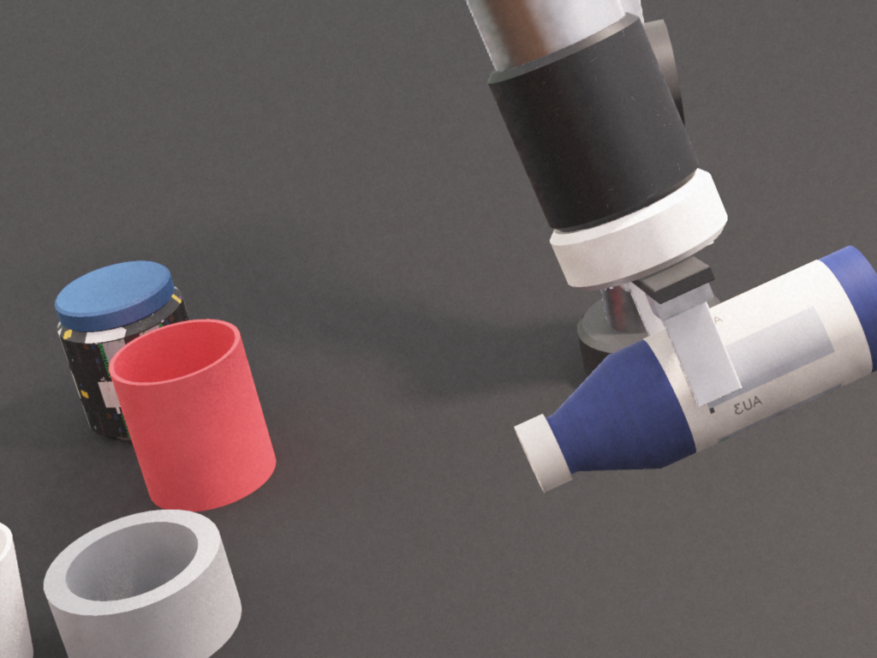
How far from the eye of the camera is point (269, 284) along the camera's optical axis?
142.3 cm

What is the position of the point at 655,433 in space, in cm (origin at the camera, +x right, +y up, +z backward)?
(8.8, -4.2, -72.2)

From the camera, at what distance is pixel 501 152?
157.8 cm

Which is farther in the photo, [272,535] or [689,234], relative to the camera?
[272,535]

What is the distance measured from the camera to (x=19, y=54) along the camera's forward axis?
2.220m

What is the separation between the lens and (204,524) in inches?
40.00

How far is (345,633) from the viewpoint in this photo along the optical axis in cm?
97.7

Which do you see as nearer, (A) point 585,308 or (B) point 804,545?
(B) point 804,545

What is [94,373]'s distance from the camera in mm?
1206

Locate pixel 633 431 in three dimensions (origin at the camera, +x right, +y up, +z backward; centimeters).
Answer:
(7.9, -4.1, -72.3)

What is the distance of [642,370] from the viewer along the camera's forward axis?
0.725 metres

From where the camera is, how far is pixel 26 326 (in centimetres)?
144.8

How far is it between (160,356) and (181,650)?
0.252 m

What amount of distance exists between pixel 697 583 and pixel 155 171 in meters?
0.918

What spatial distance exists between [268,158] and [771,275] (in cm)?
60.0

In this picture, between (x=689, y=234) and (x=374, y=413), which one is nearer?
(x=689, y=234)

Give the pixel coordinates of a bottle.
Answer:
[767, 353]

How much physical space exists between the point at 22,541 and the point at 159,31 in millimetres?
1157
